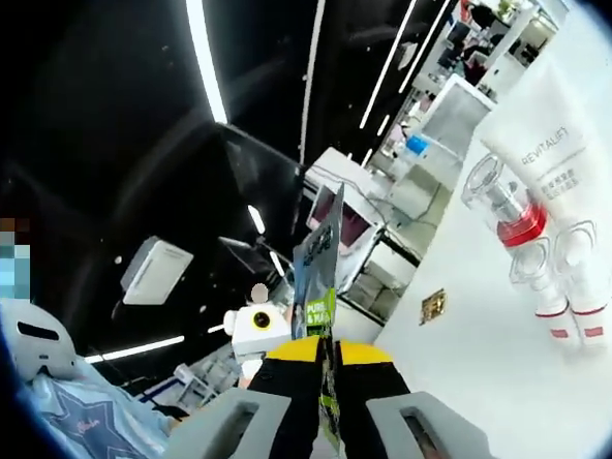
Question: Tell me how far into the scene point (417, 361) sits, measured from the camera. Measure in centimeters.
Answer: 25.8 cm

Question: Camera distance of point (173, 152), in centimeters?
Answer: 182.6 cm

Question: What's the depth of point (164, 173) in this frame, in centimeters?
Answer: 188.0 cm

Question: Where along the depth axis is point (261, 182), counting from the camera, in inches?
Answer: 31.9 in

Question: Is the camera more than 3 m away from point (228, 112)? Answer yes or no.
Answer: no

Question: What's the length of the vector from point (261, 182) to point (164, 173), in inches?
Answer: 68.6 in

